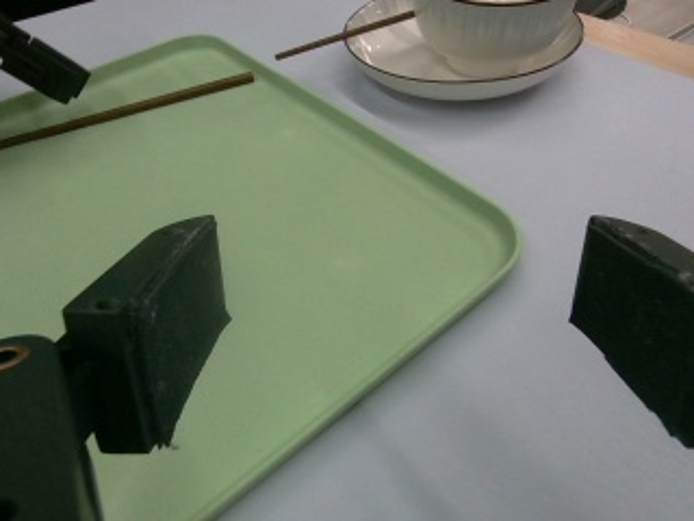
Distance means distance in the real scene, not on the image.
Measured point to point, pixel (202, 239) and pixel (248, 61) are 13.9 inches apart.
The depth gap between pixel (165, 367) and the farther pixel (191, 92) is 11.9 inches.
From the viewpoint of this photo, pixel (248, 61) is 15.8 inches away.
